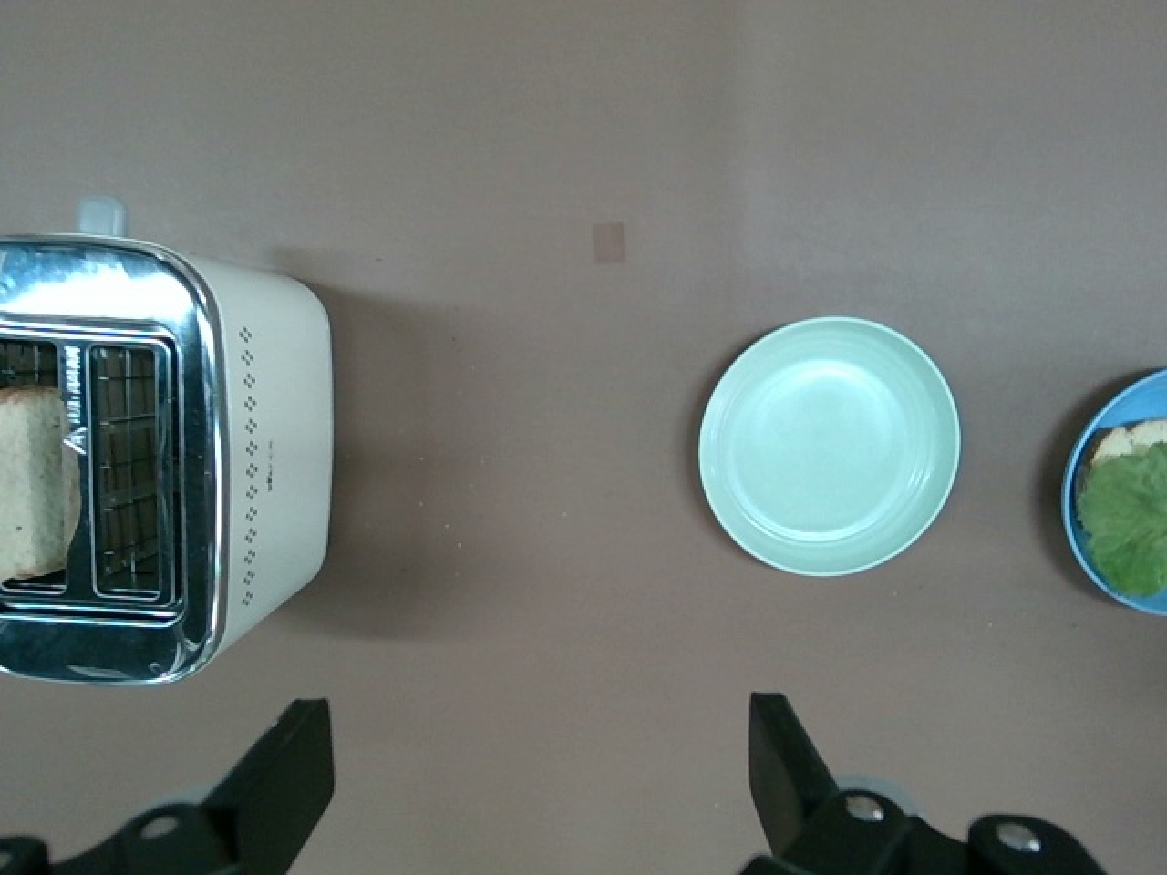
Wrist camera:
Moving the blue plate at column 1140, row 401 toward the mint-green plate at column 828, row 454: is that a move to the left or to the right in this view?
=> left
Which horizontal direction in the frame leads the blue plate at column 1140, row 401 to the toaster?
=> left
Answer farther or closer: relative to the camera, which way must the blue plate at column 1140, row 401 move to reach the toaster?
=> closer
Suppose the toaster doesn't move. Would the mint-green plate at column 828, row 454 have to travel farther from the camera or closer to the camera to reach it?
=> closer
